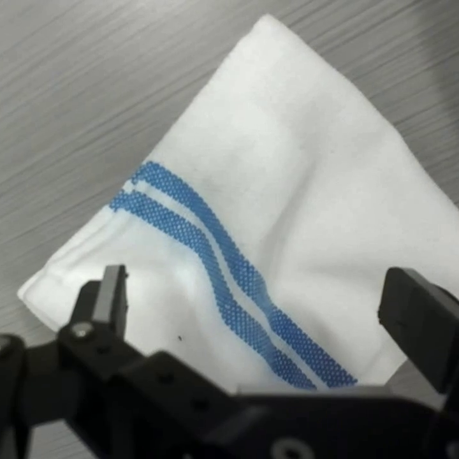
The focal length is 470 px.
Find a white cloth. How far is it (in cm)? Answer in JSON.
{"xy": [281, 199], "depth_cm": 19.6}
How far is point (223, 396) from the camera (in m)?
0.087
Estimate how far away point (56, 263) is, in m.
0.219
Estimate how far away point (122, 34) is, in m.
0.200
